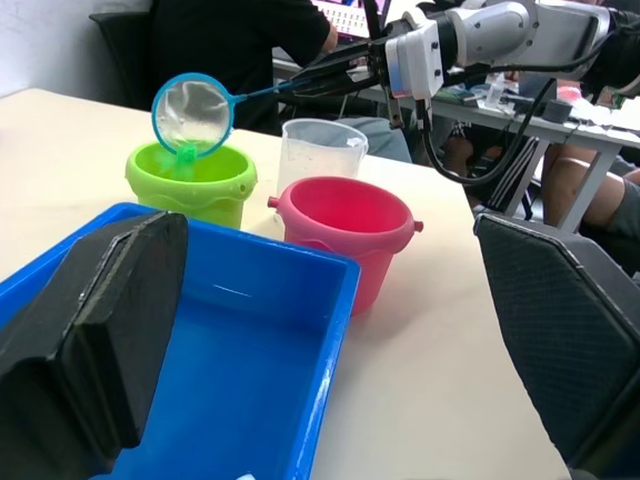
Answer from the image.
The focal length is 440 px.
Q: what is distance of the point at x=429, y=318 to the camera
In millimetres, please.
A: The point at x=429, y=318 sits about 385 mm away.
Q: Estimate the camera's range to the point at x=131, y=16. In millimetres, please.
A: Around 916 mm.
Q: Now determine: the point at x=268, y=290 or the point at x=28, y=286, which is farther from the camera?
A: the point at x=268, y=290
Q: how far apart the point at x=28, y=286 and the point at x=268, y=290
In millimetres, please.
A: Roughly 151 mm in a straight line.
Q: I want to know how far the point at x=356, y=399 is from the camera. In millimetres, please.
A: Roughly 293 mm from the viewpoint.
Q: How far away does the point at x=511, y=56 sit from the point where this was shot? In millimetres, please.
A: The camera is 361 mm from the point at x=511, y=56.
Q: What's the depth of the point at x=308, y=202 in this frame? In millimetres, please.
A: It's about 375 mm away.
